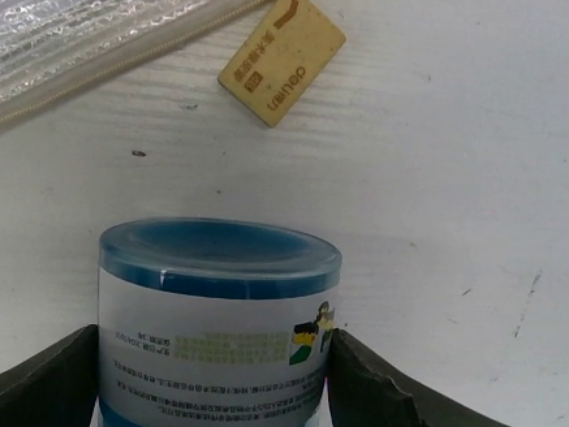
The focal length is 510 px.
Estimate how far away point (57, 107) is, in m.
0.156
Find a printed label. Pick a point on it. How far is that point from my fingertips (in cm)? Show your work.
Where the fingertips would meet: at (213, 342), depth ~ 14.9 cm
Printed label: at (192, 367), depth ~ 11.3 cm
Forward = object depth - fingertip depth = 11.3 - 14.9 = -3.6 cm
Right of the fingertips ~ -0.3 cm
Down from the fingertips ~ 0.2 cm
Distance = sqrt(forward**2 + right**2 + down**2) = sqrt((-3.6)**2 + (-0.3)**2 + 0.2**2) = 3.6 cm
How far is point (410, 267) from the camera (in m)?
0.174
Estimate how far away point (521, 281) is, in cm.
17.7
